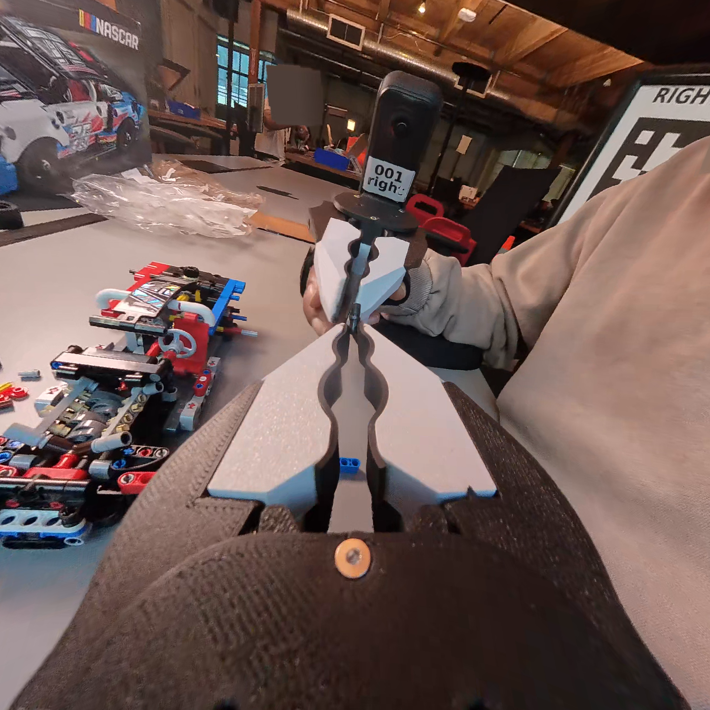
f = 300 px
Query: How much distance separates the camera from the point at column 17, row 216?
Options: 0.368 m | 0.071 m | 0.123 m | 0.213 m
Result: 0.368 m
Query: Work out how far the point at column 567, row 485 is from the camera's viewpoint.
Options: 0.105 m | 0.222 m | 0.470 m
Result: 0.222 m
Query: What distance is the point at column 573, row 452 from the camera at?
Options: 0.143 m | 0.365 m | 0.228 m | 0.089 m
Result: 0.228 m
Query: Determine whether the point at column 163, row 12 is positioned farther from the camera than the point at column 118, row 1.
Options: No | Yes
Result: Yes
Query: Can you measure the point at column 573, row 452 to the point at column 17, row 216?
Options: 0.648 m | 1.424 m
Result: 0.648 m
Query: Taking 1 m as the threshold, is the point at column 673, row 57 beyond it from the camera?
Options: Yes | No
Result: Yes
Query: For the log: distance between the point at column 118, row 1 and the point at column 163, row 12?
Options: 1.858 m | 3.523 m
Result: 1.858 m
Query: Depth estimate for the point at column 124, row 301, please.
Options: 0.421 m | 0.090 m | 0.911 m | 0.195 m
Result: 0.195 m
